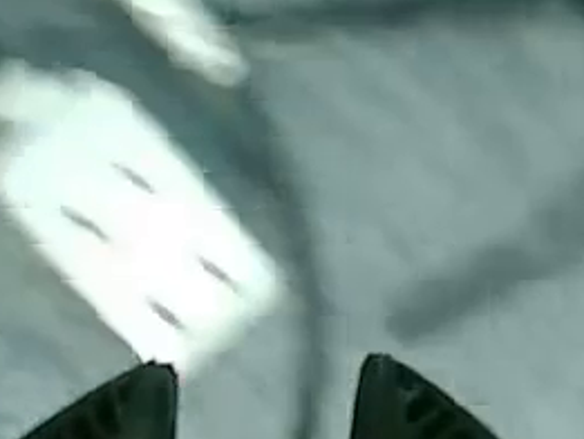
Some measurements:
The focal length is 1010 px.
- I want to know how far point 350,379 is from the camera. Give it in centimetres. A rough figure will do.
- I'd estimate 22 centimetres.
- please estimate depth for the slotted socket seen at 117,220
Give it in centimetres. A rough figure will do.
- Its depth is about 20 centimetres.
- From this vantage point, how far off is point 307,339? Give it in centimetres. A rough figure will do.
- Maybe 21 centimetres.
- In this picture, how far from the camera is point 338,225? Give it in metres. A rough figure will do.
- Close to 0.21 metres.
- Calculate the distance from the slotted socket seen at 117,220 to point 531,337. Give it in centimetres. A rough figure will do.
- 9 centimetres or so.
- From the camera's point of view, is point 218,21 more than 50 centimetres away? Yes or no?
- no
